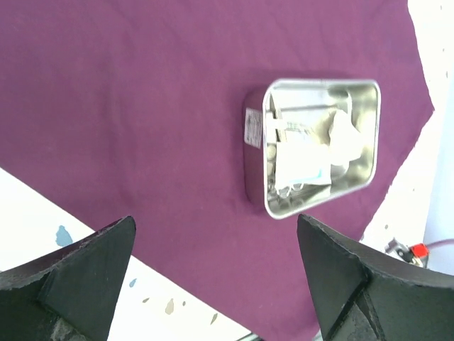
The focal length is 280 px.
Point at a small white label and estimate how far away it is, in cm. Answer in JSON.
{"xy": [252, 123], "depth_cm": 30.8}
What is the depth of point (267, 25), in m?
0.322
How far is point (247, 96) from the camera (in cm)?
31.9
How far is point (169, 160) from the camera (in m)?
0.281
